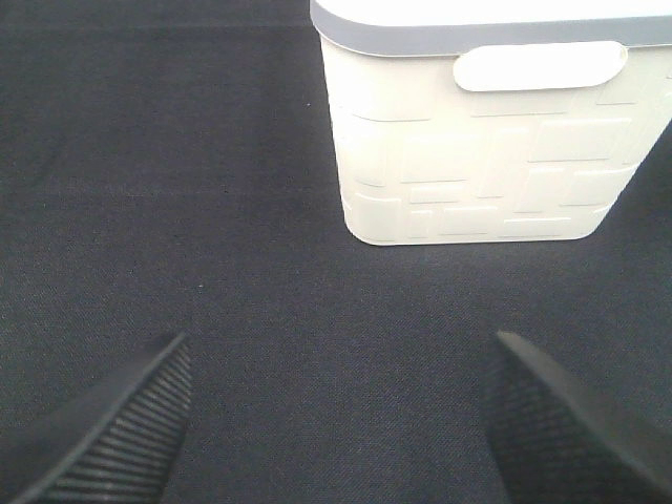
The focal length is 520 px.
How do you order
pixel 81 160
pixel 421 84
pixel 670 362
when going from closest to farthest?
pixel 421 84 → pixel 670 362 → pixel 81 160

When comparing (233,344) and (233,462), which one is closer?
(233,462)

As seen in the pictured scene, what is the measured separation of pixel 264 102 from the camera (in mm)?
565

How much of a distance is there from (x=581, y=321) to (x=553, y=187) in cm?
10.3

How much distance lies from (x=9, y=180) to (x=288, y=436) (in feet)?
1.18

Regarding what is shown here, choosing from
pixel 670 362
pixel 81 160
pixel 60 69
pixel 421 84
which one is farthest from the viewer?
pixel 60 69

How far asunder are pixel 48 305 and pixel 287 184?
21.9 centimetres

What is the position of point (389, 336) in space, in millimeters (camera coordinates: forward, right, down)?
(392, 39, 76)

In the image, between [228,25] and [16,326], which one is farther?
[228,25]

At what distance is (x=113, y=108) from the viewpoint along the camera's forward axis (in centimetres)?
55.9

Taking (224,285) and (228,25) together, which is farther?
(228,25)

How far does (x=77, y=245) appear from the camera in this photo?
0.45 meters

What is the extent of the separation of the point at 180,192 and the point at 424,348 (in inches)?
10.25

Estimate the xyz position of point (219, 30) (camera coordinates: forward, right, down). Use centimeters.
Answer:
(65.3, -14.3, -25.1)

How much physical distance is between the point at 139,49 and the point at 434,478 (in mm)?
558

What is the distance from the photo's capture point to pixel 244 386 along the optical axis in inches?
14.47

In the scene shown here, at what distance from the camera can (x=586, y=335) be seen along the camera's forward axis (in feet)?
1.29

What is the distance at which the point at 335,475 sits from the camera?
33.2 centimetres

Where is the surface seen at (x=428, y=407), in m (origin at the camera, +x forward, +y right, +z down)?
(0.359, 0.063, 0.118)

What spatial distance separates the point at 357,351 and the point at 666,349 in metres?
0.22

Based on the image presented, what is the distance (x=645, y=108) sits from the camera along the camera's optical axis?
33.9 centimetres

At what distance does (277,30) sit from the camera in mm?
652

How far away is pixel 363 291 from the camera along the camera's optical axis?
16.40 inches
